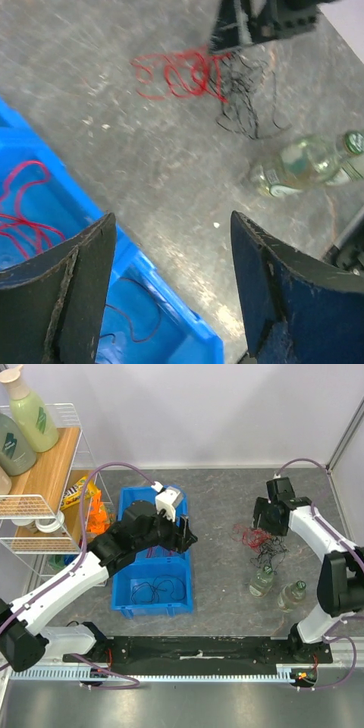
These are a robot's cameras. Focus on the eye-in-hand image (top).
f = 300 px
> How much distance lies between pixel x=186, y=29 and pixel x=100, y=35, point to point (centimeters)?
13.9 cm
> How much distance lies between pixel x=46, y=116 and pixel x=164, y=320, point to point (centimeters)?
29.8 cm
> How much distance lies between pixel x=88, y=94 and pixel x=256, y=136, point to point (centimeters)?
25.9 cm
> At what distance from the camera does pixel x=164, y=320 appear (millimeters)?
363 mm
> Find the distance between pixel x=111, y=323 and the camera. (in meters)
0.344 m
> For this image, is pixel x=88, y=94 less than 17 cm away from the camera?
no
